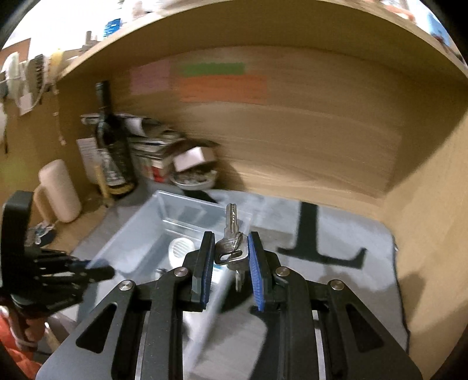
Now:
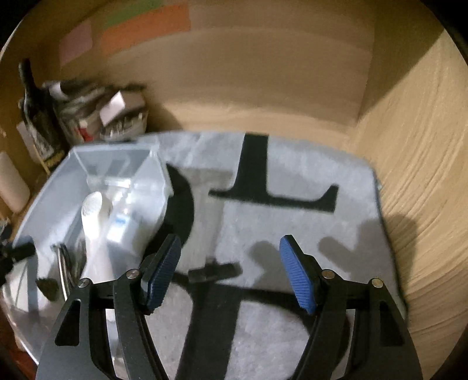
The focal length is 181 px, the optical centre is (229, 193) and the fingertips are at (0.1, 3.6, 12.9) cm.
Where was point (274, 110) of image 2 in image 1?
[324, 182]
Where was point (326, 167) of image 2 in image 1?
[359, 233]
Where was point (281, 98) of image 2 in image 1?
[330, 172]
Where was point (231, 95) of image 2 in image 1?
[292, 167]
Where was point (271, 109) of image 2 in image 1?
[321, 181]
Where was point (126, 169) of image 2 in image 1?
[202, 217]
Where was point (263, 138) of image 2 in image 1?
[314, 207]
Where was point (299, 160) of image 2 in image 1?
[340, 226]
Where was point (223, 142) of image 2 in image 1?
[284, 208]
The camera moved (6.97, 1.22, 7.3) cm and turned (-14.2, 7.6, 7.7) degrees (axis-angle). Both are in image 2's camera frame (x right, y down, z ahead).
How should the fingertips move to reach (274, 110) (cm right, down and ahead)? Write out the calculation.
Same point in image 1: (324, 182)
Lens distortion: too large to triangulate
Depth ~ 29.7 cm
Right of the camera ~ 8.2 cm
Down from the camera ~ -15.3 cm
Offset = (right, down, depth) - fingertips = (8.2, -15.3, 29.7) - (0.1, 3.6, 12.9) = (8.1, -18.9, 16.8) cm
Between the fingers? no
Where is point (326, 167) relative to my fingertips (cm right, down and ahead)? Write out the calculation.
Same point in image 1: (359, 233)
Lens distortion: too large to triangulate
Depth ~ 23.6 cm
Right of the camera ~ 14.3 cm
Down from the camera ~ -3.9 cm
Offset = (right, down, depth) - fingertips = (14.3, -3.9, 23.6) - (0.1, 3.6, 12.9) = (14.2, -7.5, 10.7) cm
Between the fingers? no
